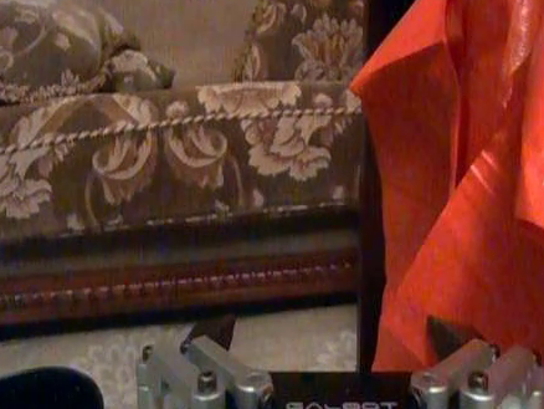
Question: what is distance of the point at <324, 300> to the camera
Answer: 1.172 m

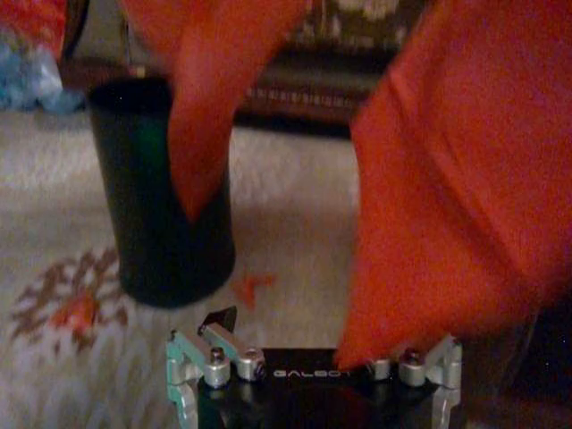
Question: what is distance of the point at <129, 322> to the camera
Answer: 0.493 m

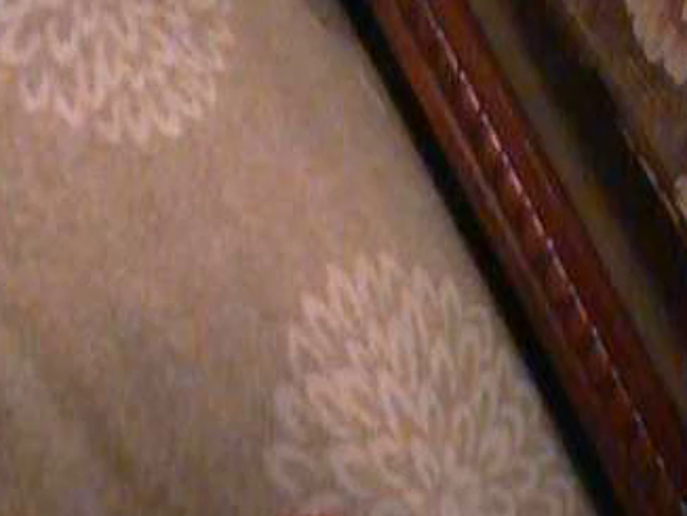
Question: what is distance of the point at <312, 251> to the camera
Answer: 0.708 m

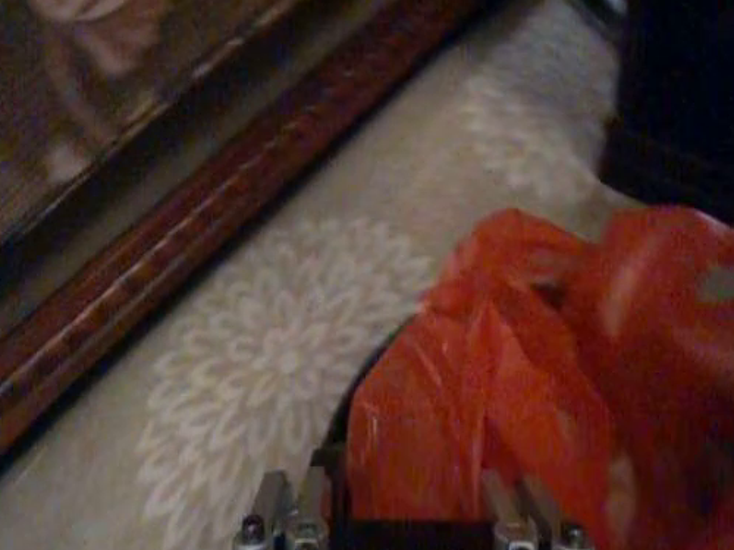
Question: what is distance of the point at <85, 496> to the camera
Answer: 0.616 m

